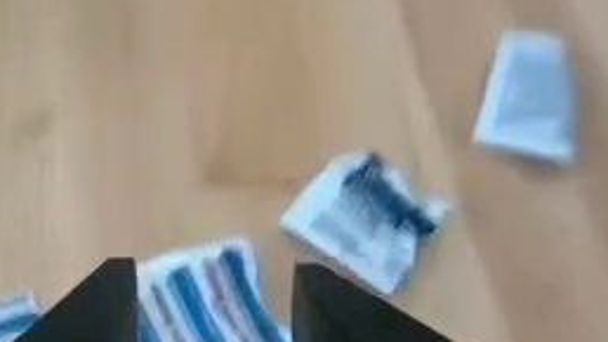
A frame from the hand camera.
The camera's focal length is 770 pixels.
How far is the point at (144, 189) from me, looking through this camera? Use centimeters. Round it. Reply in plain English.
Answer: The range from the camera to the point at (144, 189) is 26 cm.
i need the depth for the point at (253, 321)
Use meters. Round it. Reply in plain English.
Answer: The point at (253, 321) lies at roughly 0.24 m from the camera.
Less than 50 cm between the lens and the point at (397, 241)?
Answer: Yes
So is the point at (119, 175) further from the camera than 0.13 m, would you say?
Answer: Yes
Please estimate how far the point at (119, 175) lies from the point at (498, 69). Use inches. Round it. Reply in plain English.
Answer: Going straight from the point at (119, 175) to the point at (498, 69) covers 6 in.
